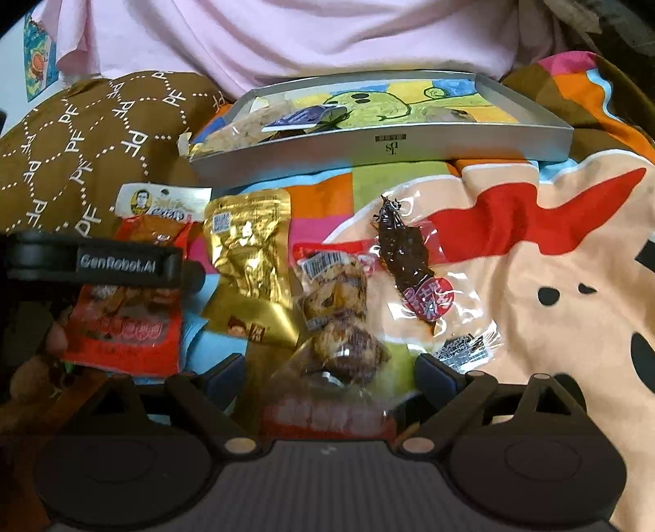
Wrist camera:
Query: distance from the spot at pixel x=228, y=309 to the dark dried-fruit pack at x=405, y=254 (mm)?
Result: Around 114 millimeters, point to point.
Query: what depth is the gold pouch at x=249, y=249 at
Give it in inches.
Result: 7.4 inches from the camera.
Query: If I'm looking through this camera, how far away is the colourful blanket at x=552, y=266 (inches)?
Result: I'd estimate 6.0 inches.
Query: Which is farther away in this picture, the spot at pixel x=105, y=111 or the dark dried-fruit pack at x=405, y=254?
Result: The spot at pixel x=105, y=111 is the more distant one.
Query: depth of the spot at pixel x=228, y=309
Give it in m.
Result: It's roughly 0.180 meters from the lens.
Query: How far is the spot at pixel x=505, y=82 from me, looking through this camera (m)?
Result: Roughly 0.290 meters from the viewpoint.
